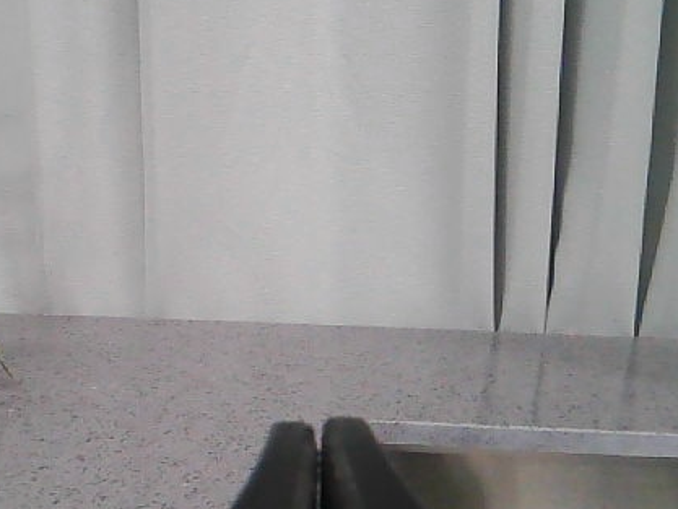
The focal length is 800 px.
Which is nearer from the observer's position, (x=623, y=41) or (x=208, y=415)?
(x=208, y=415)

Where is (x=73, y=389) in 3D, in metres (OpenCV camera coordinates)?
(-0.161, 0.082, 0.477)

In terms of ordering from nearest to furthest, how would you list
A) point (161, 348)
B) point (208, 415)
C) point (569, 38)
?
point (208, 415) < point (161, 348) < point (569, 38)

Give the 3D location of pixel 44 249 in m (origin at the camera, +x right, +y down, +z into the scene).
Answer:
(-0.226, -0.004, 0.601)

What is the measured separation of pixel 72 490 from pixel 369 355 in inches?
9.73

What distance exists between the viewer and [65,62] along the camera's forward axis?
57.1 cm

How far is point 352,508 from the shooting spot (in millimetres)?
94

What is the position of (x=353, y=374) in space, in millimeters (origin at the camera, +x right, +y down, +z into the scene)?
(9, 79, 529)

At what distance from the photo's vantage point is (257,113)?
0.59 metres

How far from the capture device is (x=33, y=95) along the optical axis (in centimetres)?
57.6

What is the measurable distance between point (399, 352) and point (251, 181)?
166 millimetres

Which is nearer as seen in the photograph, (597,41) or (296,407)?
(296,407)

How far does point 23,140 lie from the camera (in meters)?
0.58

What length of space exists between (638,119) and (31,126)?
44.0 cm

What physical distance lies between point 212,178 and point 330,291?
0.13 metres

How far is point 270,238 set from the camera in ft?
1.99

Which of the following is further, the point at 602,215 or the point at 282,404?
the point at 602,215

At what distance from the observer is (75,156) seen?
586mm

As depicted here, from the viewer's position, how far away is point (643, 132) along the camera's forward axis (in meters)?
0.60

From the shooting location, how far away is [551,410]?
0.49 meters

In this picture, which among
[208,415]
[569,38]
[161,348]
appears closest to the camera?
[208,415]

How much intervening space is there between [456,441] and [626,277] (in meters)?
0.23

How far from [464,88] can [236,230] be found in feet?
0.64
